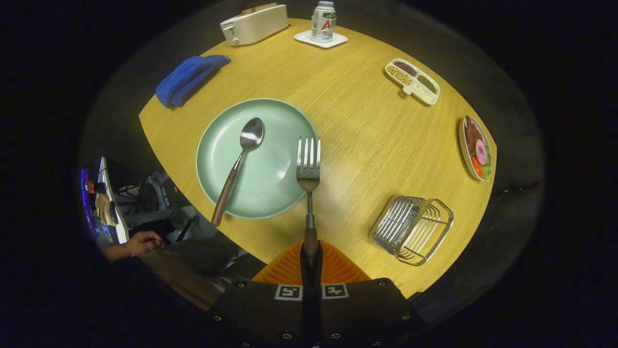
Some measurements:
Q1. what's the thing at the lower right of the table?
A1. it's a shiny metal wire rack or basket.

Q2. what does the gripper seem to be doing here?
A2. it looks like it's holding a fork, maybe to set the table or move the cutlery.

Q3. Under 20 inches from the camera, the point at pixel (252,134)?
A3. Yes

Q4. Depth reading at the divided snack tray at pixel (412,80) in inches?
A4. 10.3 inches

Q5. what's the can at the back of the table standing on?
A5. a small white tray or coaster

